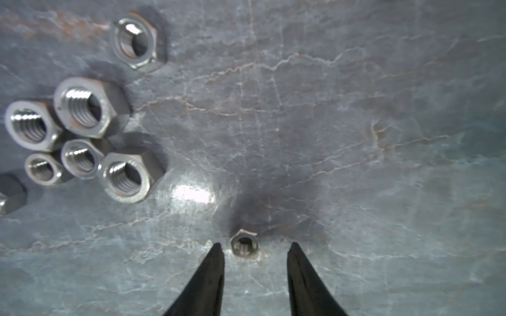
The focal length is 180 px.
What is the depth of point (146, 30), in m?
0.073
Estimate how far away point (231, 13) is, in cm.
7.7
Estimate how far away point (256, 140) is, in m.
0.091
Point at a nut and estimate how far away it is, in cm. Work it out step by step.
Pixel: (90, 101)
Opposite edges: (85, 136), (96, 80)
Apparent span = sqrt((96 - 85)^2 + (136 - 80)^2) = 57 px
Physical span: about 2.5 cm
Depth = focal length * physical span / apparent span = 180 * 2.5 / 57 = 7.9 cm
